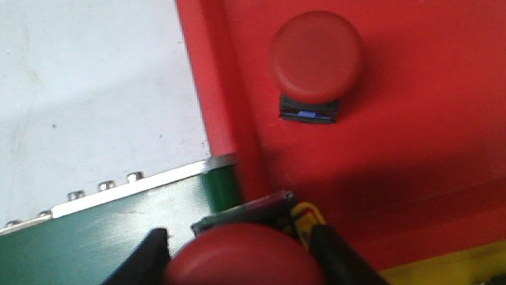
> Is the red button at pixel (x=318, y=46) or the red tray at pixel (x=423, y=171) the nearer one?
the red button
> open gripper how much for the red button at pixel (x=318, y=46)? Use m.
0.04 m
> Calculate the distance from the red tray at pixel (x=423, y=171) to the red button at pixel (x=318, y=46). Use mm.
104 mm
